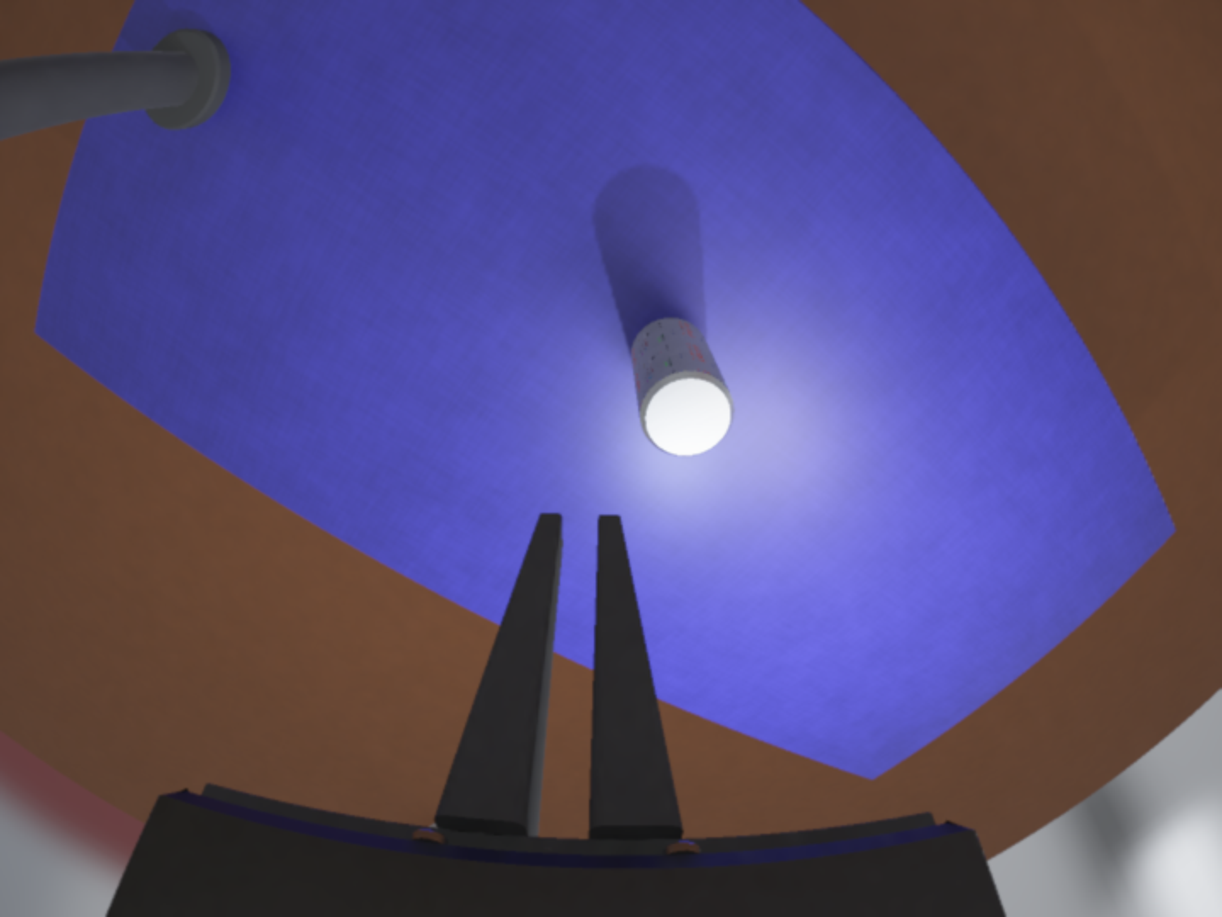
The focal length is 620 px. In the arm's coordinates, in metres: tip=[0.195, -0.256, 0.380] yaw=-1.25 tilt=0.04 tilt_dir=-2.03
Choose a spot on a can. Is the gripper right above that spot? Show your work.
Can: pixel (679, 389)
Spot straight below the gripper: (590, 244)
Offset right in the image: about 0.061 m
Offset up in the image: about -0.072 m
Image right, in the arm's axes = (cos(yaw), sin(yaw)) = (cos(-1.25), sin(-1.25)) = (0.315, -0.949)
Image up, in the arm's axes = (-sin(yaw), cos(yaw)) = (0.949, 0.315)
Move = offset right * image right + offset up * image up = 0.061 * (0.315, -0.949) + (-0.072) * (0.949, 0.315) = (-0.049, -0.081) m
Goal = tip + move = (0.195, -0.256) + (-0.049, -0.081) = (0.146, -0.337) m
Distance to move = sqrt((-0.049)^2 + (-0.081)^2) = 0.095 m
Lined up (within 0.02 m)? 0.095 >= 0.02, so no
